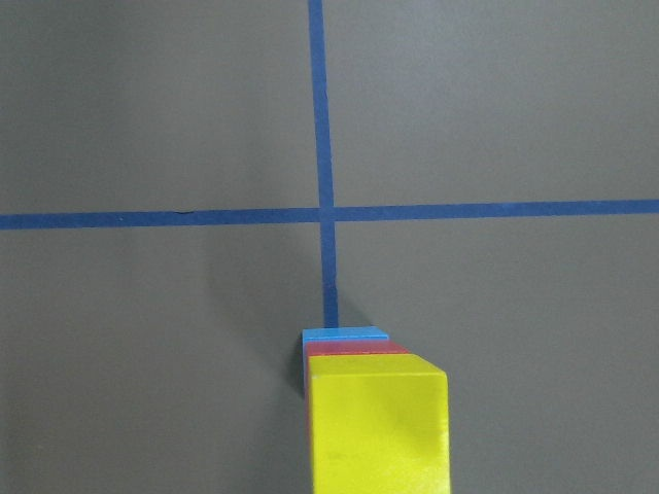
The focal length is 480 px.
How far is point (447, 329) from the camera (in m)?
0.328
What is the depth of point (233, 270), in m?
0.323
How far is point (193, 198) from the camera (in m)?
0.324
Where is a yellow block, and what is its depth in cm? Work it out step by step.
Location: (378, 407)
Edge pixels: (310, 424), (448, 424)
Apparent span = 448 - 310 = 138 px
Real span ~ 5.2 cm
Depth = focal length * real span / apparent span = 480 * 5.2 / 138 = 18.1 cm
